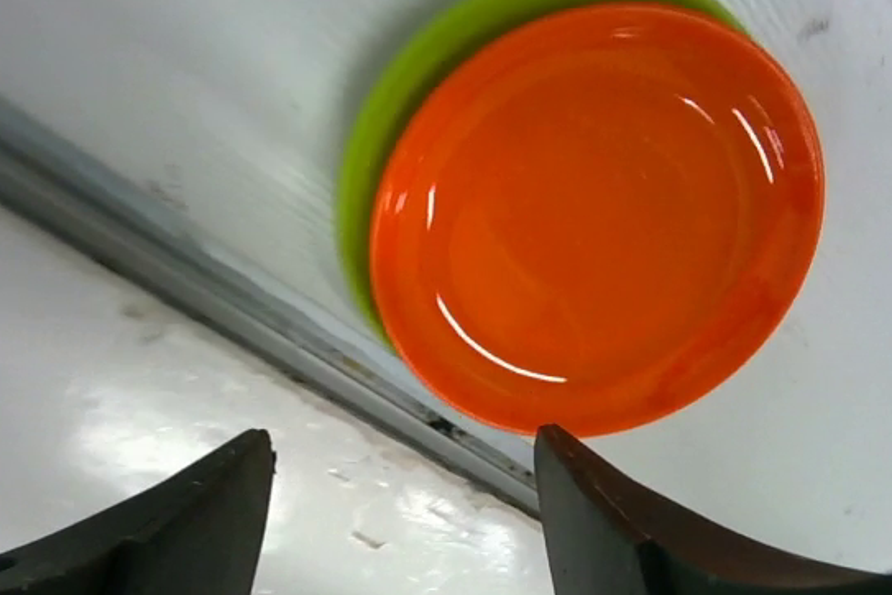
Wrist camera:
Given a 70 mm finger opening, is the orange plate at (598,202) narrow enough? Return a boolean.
False

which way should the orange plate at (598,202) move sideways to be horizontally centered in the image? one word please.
Left.

